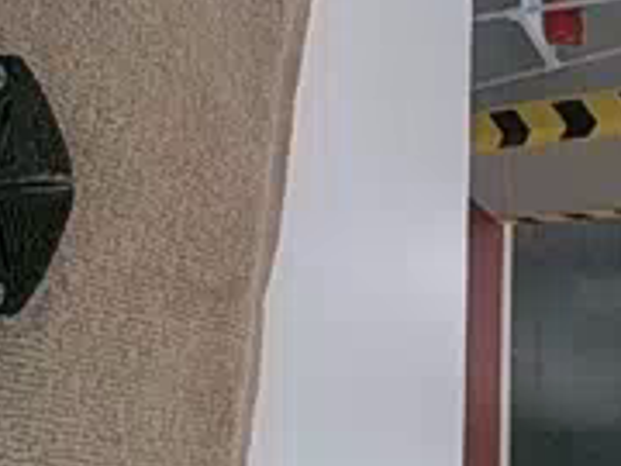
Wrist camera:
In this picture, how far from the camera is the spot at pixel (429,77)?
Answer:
468mm
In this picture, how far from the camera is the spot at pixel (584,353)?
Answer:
4050mm
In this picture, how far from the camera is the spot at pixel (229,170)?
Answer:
289mm
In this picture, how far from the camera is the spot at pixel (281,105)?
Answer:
314mm
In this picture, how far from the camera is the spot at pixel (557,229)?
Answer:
3805mm
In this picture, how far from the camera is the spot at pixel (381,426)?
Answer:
384mm
